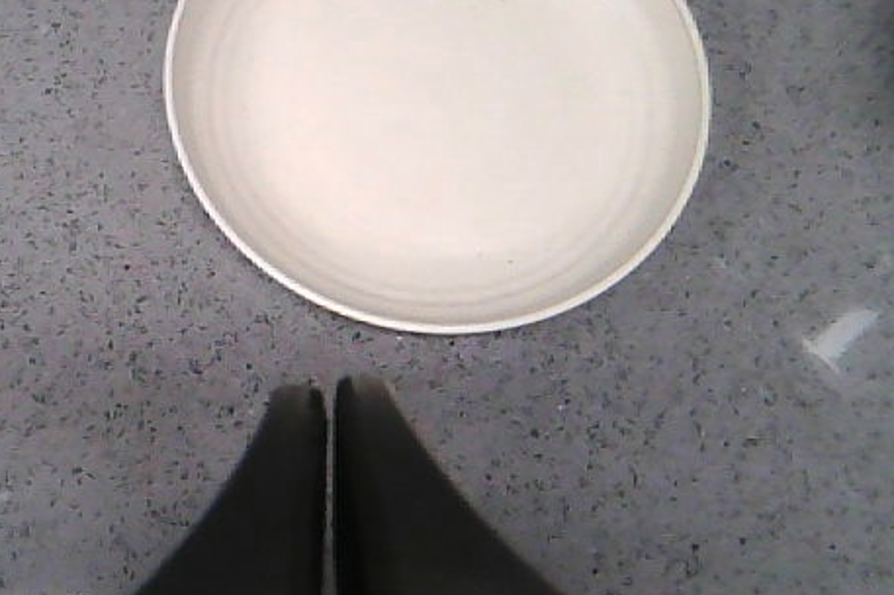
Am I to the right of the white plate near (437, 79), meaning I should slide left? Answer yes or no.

No

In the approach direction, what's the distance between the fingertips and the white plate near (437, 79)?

26.0 cm

